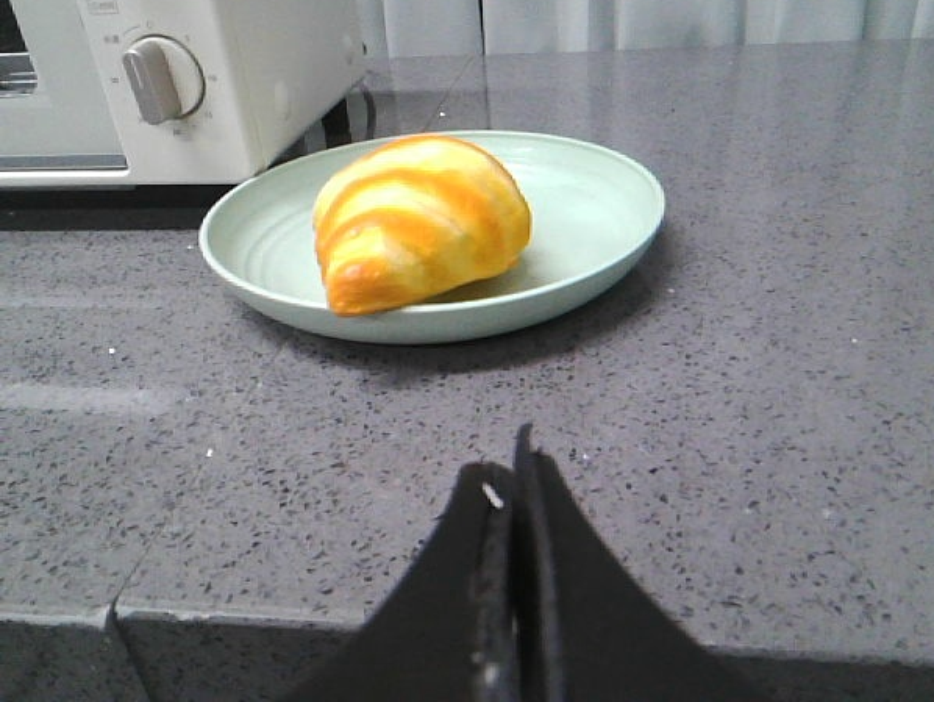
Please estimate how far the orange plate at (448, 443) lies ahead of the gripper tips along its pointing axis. No orange plate in view, so I can't say.
pointing line of jaws within 2 centimeters of the plate at (594, 200)
(Y/N) N
